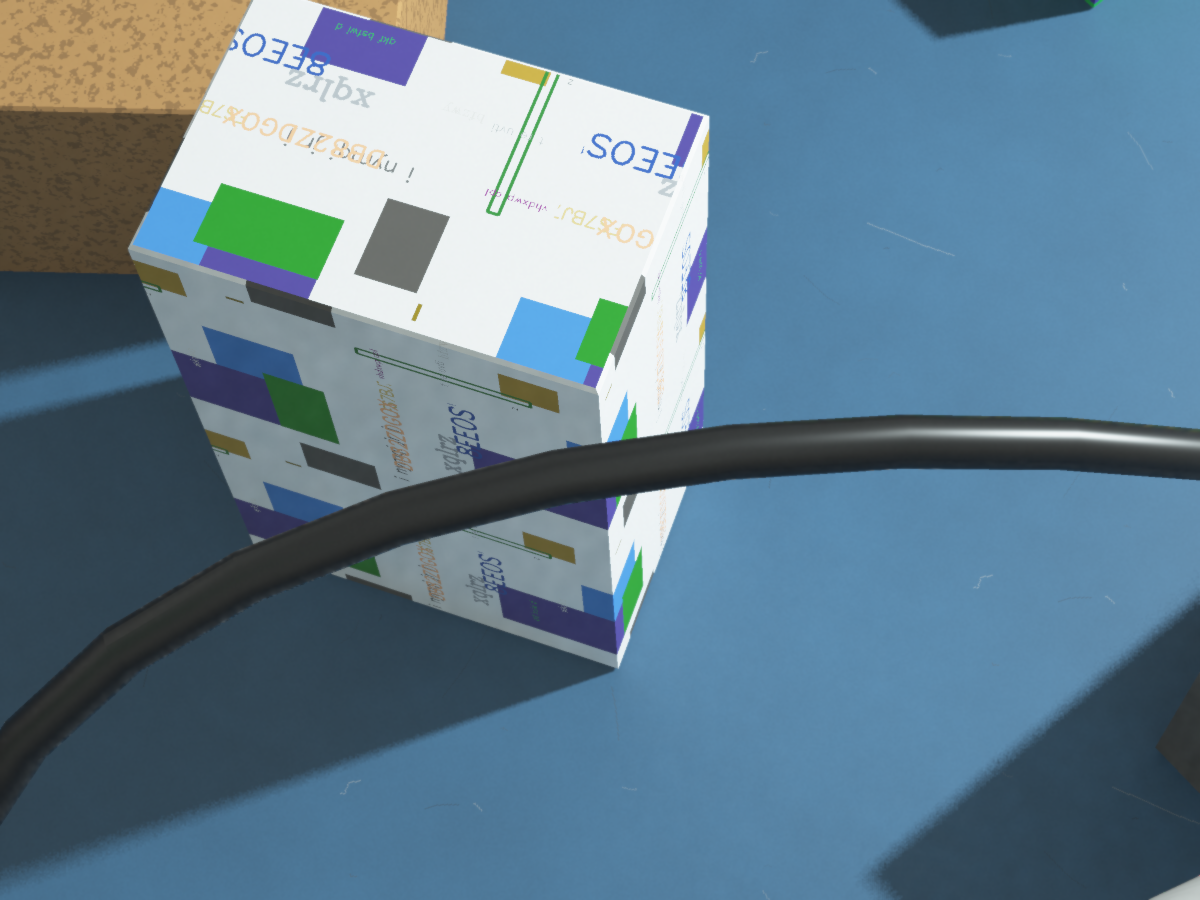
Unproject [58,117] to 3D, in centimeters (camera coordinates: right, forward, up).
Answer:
(-12.3, 55.1, 7.6)

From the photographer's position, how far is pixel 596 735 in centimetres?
56.5

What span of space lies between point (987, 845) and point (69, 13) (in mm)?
284

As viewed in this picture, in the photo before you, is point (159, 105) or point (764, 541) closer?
point (159, 105)

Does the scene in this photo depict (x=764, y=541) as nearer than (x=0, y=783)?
No

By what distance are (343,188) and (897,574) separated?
0.190 m

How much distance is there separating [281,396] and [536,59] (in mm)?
185

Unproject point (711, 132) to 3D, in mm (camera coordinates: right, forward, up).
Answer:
(29, 631, 83)

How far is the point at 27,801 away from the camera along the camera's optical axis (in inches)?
22.14

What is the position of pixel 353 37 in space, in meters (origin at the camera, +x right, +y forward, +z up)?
(-0.048, 0.467, 0.080)

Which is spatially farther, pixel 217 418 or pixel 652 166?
pixel 217 418

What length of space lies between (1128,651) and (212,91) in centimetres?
25.3

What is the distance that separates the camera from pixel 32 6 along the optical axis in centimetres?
56.0

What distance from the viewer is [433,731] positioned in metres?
0.566

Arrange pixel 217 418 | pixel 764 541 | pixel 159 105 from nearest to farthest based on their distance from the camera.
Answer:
pixel 217 418, pixel 159 105, pixel 764 541

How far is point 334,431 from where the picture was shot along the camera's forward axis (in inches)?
19.58

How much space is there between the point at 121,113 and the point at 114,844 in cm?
16.7

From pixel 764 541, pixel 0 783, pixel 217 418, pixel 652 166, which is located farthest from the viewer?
pixel 764 541

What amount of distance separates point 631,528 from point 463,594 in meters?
0.057

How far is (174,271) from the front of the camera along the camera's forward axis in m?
0.452

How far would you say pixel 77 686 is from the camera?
267mm

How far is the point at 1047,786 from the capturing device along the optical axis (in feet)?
1.826

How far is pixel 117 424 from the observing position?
0.602 meters
